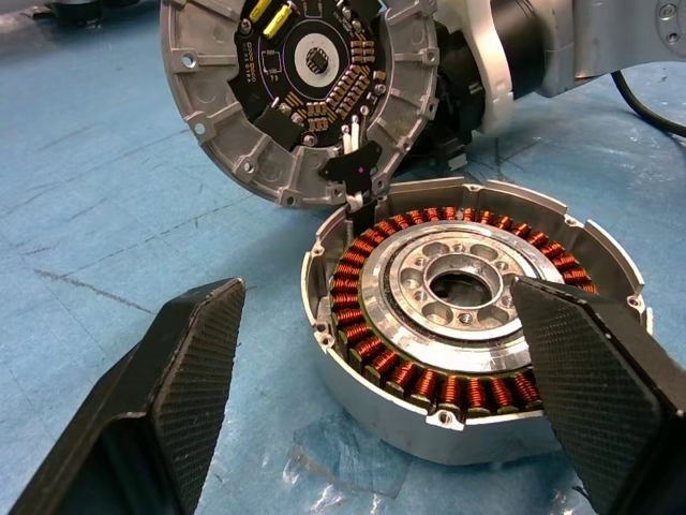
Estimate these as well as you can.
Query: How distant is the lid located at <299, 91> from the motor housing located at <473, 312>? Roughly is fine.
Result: ~0.09 m
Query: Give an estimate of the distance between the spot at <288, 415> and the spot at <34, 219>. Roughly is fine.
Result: Just about 0.17 m.
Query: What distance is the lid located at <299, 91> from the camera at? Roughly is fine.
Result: Approximately 0.13 m.
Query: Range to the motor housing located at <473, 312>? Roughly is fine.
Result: Close to 0.11 m.
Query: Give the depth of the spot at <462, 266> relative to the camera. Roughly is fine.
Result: Approximately 0.13 m.
